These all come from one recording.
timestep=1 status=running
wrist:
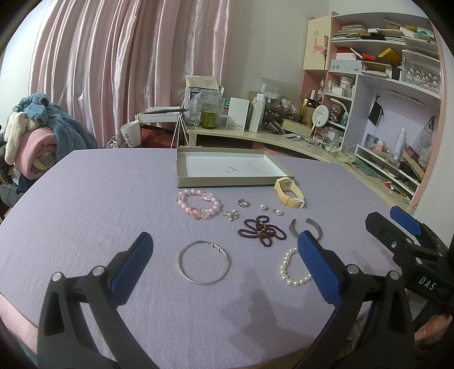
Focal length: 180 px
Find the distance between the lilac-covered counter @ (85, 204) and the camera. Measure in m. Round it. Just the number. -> 0.26
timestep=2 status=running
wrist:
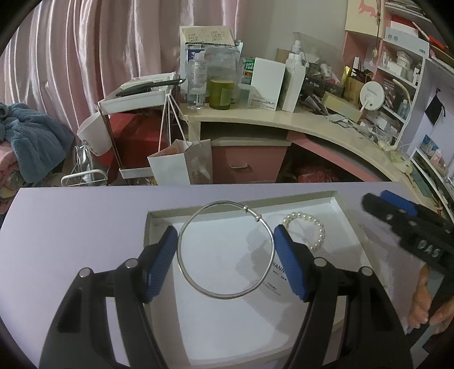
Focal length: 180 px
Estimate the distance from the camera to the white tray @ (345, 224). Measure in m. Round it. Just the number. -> 0.23
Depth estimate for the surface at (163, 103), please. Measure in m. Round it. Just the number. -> 0.40
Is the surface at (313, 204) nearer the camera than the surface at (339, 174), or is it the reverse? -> surface at (313, 204)
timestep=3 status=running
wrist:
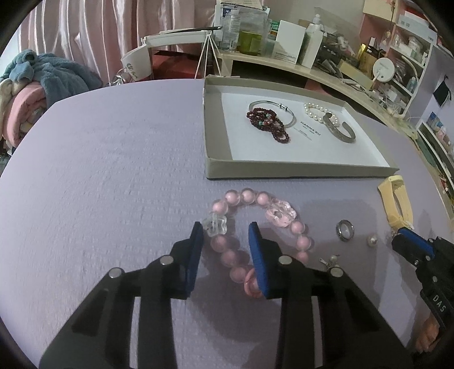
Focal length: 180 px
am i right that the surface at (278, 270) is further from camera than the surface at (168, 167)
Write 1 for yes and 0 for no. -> 0
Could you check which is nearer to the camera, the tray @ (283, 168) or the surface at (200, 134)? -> tray @ (283, 168)
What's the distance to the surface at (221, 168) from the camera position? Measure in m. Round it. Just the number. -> 0.14
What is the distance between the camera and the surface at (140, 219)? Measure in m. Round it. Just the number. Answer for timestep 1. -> 0.27
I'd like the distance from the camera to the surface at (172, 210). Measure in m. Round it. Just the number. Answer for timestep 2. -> 0.21
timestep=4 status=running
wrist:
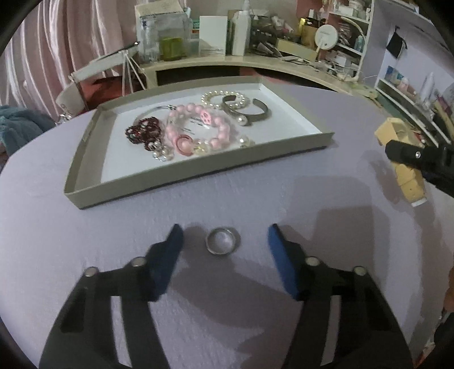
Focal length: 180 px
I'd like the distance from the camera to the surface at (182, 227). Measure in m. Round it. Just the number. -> 0.13
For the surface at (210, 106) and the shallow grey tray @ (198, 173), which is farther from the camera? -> surface at (210, 106)
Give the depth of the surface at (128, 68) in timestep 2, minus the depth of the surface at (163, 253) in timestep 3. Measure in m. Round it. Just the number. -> 0.47
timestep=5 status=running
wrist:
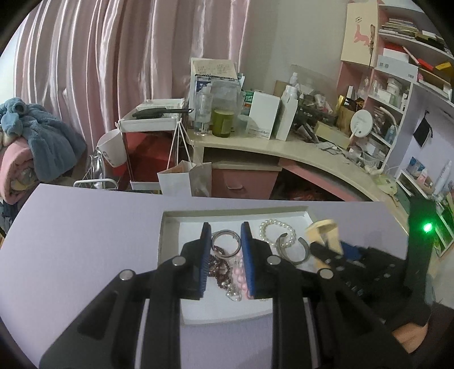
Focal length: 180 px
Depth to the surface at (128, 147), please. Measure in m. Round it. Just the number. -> 0.56
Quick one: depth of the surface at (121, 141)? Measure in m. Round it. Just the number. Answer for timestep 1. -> 0.91
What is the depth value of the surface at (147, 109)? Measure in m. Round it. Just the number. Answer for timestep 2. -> 0.59
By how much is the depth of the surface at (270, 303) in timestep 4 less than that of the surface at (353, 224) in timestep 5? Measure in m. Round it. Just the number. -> 0.26
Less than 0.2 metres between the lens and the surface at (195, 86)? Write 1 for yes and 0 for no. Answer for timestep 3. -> 0
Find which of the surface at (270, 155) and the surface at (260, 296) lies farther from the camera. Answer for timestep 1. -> surface at (270, 155)
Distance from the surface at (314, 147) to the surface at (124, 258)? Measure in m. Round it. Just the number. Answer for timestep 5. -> 0.85
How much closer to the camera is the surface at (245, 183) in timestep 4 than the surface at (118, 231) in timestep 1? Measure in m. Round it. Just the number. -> 0.08
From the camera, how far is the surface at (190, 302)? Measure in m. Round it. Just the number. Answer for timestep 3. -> 0.10
